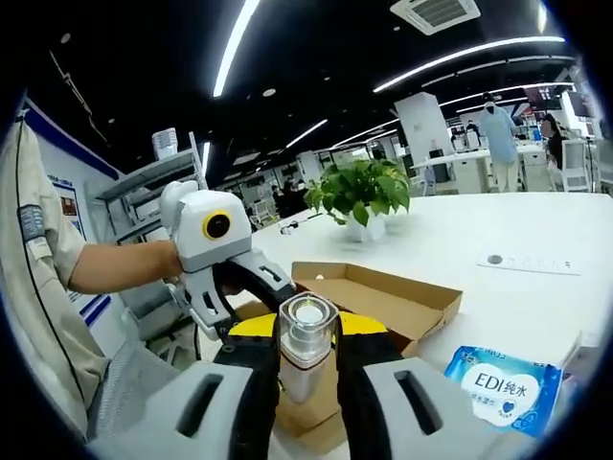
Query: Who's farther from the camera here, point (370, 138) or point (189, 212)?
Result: point (370, 138)
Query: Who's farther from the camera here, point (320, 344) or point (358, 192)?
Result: point (358, 192)
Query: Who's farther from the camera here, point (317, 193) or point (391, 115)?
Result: point (391, 115)
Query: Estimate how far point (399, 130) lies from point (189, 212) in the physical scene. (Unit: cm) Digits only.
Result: 624.4
